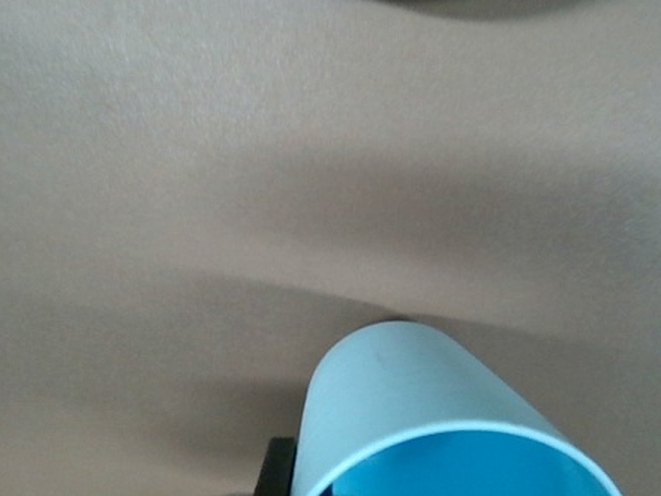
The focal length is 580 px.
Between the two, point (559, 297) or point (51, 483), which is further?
point (51, 483)

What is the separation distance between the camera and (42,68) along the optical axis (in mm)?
190

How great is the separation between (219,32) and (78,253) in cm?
8.9

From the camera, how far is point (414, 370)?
0.479 ft

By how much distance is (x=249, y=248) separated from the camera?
199 mm

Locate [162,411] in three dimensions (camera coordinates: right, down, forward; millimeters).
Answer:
(-62, 61, 212)

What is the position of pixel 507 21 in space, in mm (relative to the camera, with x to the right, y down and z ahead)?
(55, -70, 181)

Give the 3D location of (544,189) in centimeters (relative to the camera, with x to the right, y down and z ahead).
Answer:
(7.0, -1.9, 19.1)

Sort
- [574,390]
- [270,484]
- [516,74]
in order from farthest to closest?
1. [574,390]
2. [516,74]
3. [270,484]

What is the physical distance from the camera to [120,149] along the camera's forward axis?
194mm

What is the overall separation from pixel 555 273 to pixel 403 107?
76 millimetres

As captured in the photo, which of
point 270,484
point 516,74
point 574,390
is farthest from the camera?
point 574,390

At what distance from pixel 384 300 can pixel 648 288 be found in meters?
0.090

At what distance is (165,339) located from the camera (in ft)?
0.678

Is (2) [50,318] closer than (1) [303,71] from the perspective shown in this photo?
No

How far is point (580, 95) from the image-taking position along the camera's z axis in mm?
184

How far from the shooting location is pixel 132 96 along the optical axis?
0.624 ft

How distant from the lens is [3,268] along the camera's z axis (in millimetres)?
204

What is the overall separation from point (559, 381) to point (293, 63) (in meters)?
0.142

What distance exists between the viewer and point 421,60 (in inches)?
7.26

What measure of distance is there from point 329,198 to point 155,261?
6.4 centimetres

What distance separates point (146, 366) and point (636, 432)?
0.591 ft

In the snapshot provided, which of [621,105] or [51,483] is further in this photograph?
[51,483]
